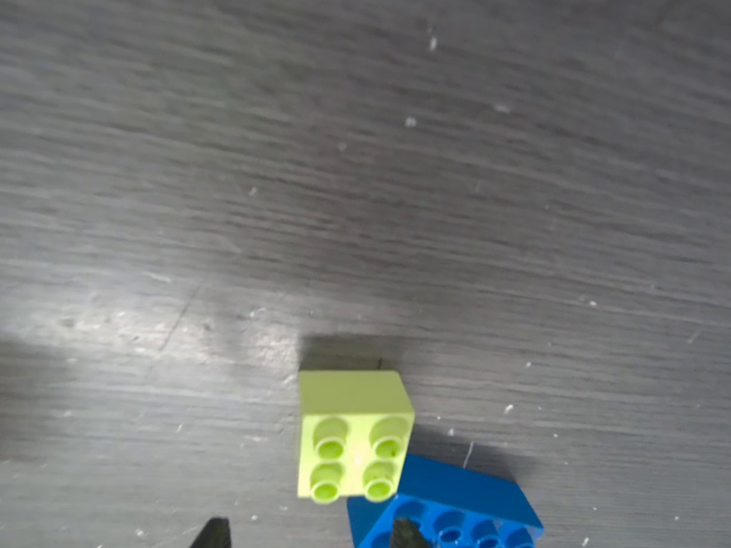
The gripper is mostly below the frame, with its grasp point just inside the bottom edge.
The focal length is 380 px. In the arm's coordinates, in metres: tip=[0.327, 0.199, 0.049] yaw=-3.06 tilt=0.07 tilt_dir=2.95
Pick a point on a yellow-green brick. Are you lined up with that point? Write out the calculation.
Yellow-green brick: pixel (356, 404)
Going straight down, the gripper lands at: (318, 482)
Offset right in the picture ~ 0.012 m
Offset up in the picture ~ 0.020 m
Picture right, in the arm's axes = (cos(yaw), sin(yaw)) = (cos(-3.06), sin(-3.06)) = (-0.997, -0.082)
Picture up, in the arm's axes = (-sin(yaw), cos(yaw)) = (0.082, -0.997)
Move = offset right * picture right + offset up * picture up = 0.012 * (-0.997, -0.082) + 0.020 * (0.082, -0.997) = (-0.010, -0.021) m
New position = tip + move = (0.327, 0.199) + (-0.010, -0.021) = (0.317, 0.178) m
Length of the move = sqrt((-0.010)**2 + (-0.021)**2) = 0.023 m
Lined up (within 0.02 m)? 0.023 >= 0.02, so no
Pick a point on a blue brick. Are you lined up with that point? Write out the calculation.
Blue brick: pixel (474, 516)
Going straight down, the gripper lands at: (318, 482)
Offset right in the picture ~ 0.055 m
Offset up in the picture ~ -0.028 m
Picture right, in the arm's axes = (cos(yaw), sin(yaw)) = (cos(-3.06), sin(-3.06)) = (-0.997, -0.082)
Picture up, in the arm's axes = (-sin(yaw), cos(yaw)) = (0.082, -0.997)
Move = offset right * picture right + offset up * picture up = 0.055 * (-0.997, -0.082) + (-0.028) * (0.082, -0.997) = (-0.057, 0.023) m
New position = tip + move = (0.327, 0.199) + (-0.057, 0.023) = (0.270, 0.222) m
Length of the move = sqrt((-0.057)**2 + 0.023**2) = 0.061 m
Lined up (within 0.02 m)? 0.061 >= 0.02, so no
